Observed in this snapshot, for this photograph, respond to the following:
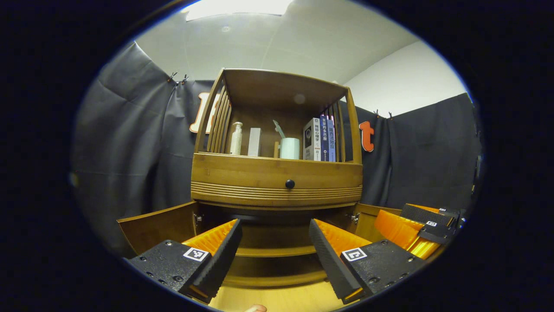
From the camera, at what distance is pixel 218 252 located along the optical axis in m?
0.070
